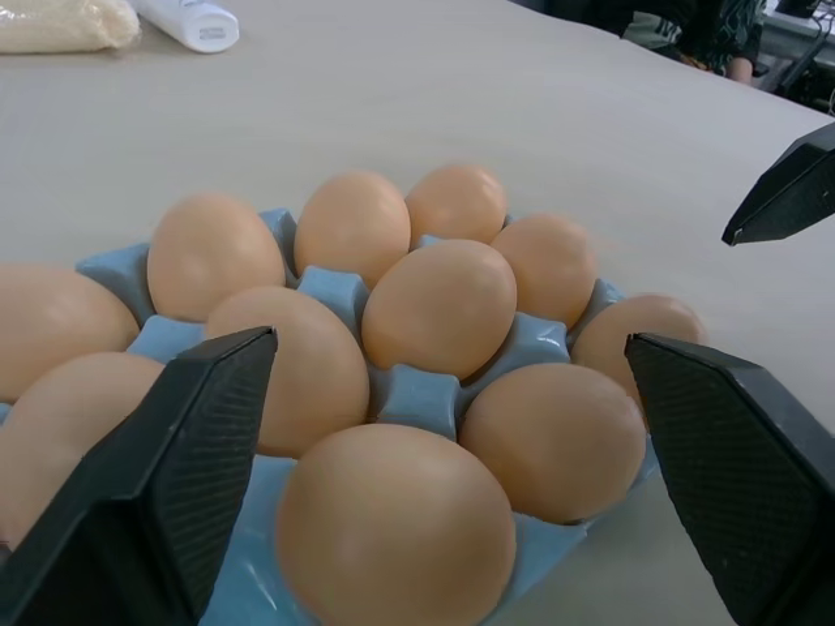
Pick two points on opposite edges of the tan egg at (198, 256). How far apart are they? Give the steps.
True span ≈ 3.7 cm
Edges: (147, 280), (266, 227)
Span in pixels = √((266 - 147)² + (280 - 227)²) = 130 px
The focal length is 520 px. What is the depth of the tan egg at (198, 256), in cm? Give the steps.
Distance from the camera = focal length × true span / span in pixels = 520 × 3.7 / 130 = 14.8 cm
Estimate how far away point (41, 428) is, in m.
0.10
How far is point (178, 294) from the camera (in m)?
0.14
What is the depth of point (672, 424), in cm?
8.8
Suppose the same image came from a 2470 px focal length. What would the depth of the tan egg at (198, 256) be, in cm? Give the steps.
Distance from the camera = focal length × true span / span in pixels = 2470 × 3.7 / 130 = 70.3 cm
